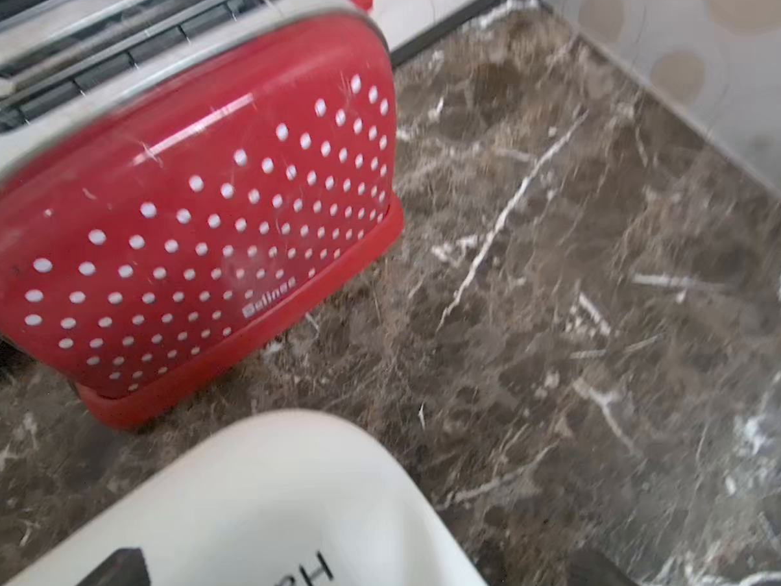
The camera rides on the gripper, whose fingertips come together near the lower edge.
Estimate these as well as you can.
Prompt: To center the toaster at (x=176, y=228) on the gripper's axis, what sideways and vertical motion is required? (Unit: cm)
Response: Left 8.7 centimeters / up 3.2 centimeters

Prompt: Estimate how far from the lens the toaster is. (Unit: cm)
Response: Around 21.1 centimeters

